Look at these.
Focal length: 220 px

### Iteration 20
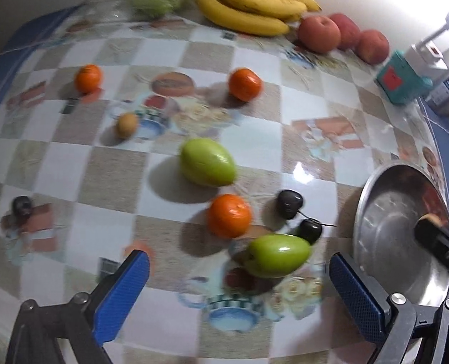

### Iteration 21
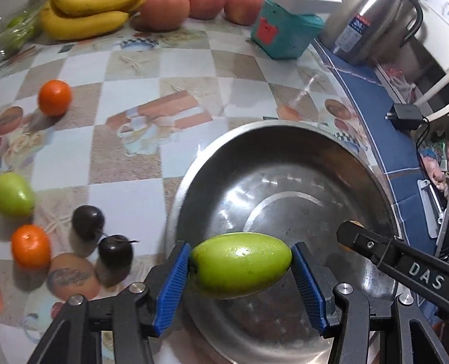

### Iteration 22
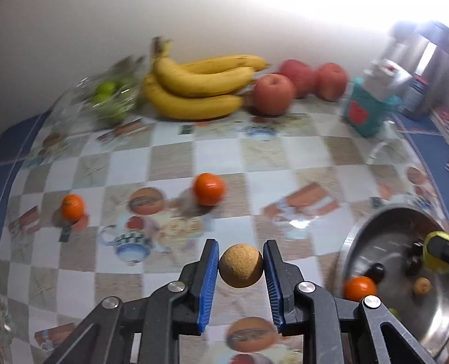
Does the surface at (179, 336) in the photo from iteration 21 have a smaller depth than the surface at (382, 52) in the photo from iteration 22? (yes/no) Yes
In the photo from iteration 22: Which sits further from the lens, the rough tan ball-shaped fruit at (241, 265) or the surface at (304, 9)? surface at (304, 9)
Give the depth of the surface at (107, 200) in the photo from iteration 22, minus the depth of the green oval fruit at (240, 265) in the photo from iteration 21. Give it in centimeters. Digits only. 17
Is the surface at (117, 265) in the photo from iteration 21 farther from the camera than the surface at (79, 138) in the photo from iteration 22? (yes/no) No
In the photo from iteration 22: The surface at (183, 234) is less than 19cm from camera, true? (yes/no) No
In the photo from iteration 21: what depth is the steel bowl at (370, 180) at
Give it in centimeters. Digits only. 20
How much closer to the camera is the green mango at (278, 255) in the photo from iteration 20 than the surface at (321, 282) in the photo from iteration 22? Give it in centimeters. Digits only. 5
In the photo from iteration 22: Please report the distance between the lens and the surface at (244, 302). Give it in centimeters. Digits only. 20
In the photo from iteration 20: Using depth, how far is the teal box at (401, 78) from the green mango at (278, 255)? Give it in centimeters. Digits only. 37
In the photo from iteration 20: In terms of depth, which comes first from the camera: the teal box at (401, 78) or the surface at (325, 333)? surface at (325, 333)
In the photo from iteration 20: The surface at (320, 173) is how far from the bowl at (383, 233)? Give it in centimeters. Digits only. 11
